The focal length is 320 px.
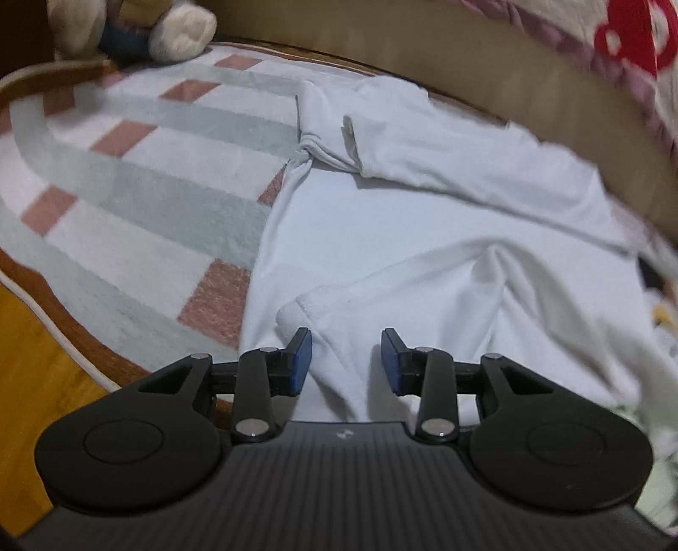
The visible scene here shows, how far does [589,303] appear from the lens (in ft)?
0.849

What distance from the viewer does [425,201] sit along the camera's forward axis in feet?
0.968

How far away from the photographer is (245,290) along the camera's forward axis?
0.679 ft

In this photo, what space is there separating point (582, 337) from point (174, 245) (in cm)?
33.4

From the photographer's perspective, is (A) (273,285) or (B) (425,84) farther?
(B) (425,84)

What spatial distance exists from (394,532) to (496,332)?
189 millimetres

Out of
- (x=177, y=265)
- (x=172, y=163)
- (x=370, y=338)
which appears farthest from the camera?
(x=172, y=163)

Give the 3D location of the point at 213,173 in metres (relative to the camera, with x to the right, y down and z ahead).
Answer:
(-0.119, -0.083, 0.267)

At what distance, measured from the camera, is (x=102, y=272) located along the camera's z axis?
188 millimetres

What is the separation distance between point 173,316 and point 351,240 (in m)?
0.143

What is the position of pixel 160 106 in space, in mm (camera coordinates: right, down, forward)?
(-240, -207, 330)

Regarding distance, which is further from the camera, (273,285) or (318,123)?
(318,123)

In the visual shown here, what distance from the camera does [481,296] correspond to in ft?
0.663

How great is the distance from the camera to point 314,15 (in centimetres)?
47.2

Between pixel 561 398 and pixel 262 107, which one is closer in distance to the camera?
pixel 561 398

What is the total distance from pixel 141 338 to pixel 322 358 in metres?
0.118

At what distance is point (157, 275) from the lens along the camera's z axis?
198mm

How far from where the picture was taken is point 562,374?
0.603 ft

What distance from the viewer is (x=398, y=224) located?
0.267 m

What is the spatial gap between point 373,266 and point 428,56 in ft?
1.526

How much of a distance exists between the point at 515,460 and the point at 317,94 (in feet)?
1.318

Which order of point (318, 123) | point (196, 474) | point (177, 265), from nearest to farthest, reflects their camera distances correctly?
point (196, 474) < point (177, 265) < point (318, 123)

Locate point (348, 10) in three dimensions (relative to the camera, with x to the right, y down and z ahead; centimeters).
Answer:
(0.9, -46.6, 44.8)
